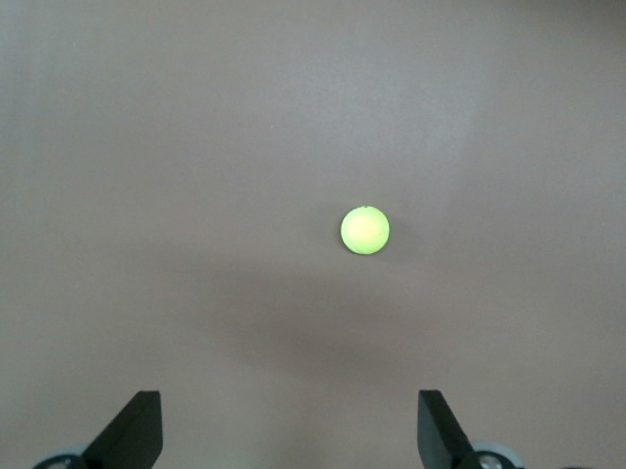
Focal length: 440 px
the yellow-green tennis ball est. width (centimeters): 6
